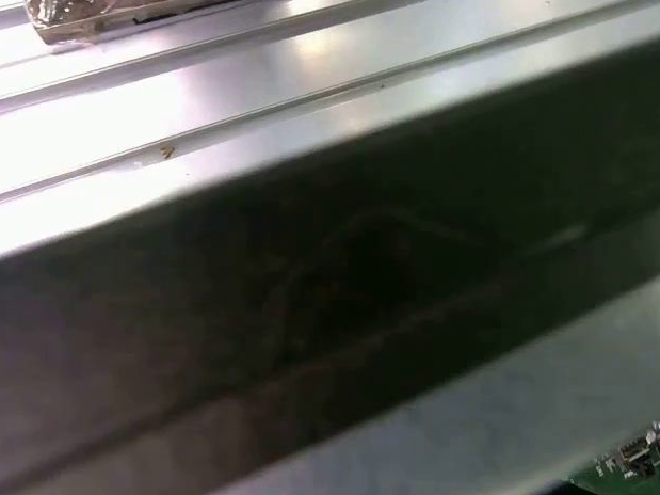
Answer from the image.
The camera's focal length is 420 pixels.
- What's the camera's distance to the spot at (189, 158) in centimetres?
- Approx. 19.1 centimeters
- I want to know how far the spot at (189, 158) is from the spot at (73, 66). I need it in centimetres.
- Approx. 6.7 centimeters
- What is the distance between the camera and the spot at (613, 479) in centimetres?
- Approx. 18.1 centimeters
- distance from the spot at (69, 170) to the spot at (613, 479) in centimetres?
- Approx. 27.4 centimeters
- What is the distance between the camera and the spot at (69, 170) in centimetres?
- Approx. 18.3 centimeters
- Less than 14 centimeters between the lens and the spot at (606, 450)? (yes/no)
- No
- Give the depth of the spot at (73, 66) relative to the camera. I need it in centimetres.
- Approx. 19.0 centimeters
